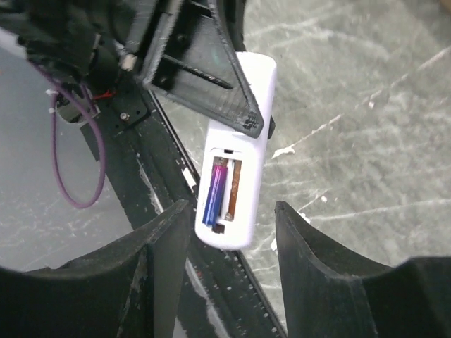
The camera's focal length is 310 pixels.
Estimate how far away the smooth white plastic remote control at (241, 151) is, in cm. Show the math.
Physical size ≈ 4.3 cm
Endpoints: (205, 146), (264, 155)
Apparent size = sqrt((264 - 205)^2 + (155 - 146)^2) = 60 px
Depth = focal length * physical size / apparent size = 310 * 4.3 / 60 = 22.2 cm
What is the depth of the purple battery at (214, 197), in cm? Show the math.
Physical size ≈ 4.4 cm
Endpoints: (209, 225), (221, 165)
Apparent size = sqrt((221 - 209)^2 + (225 - 165)^2) = 61 px
Depth = focal length * physical size / apparent size = 310 * 4.4 / 61 = 22.4 cm
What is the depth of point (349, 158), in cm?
40.8
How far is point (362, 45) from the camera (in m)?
0.423
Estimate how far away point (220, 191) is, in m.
0.218
